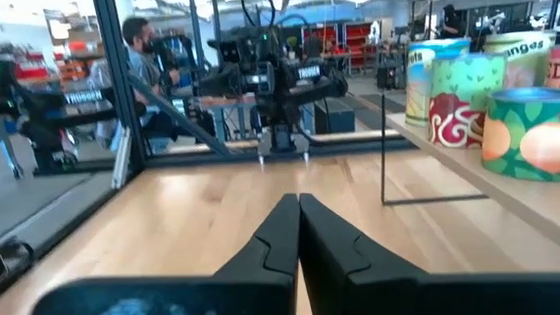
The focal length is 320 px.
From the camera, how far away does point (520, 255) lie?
37.4 centimetres

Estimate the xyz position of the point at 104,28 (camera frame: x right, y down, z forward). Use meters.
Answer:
(-0.390, -0.286, 0.685)

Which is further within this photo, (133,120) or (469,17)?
(469,17)

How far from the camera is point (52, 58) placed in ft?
13.482

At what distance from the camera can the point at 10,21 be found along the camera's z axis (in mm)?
3774

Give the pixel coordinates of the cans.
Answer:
(537, 136)

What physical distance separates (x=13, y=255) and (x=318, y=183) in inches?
19.22

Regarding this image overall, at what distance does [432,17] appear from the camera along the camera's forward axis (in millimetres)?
4506

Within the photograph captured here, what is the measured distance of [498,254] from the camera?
0.379 m

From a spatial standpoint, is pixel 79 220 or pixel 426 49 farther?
pixel 79 220

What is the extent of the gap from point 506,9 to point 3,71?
5579mm

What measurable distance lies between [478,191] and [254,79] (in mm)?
429

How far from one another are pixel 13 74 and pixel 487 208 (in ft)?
3.188

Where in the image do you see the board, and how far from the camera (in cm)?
(508,201), 21.5 cm

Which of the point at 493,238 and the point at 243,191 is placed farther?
the point at 243,191

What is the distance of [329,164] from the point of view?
2.351ft

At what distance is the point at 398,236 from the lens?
1.419 ft

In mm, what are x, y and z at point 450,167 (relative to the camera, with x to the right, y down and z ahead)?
(154, 9, 289)

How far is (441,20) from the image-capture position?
14.797 ft
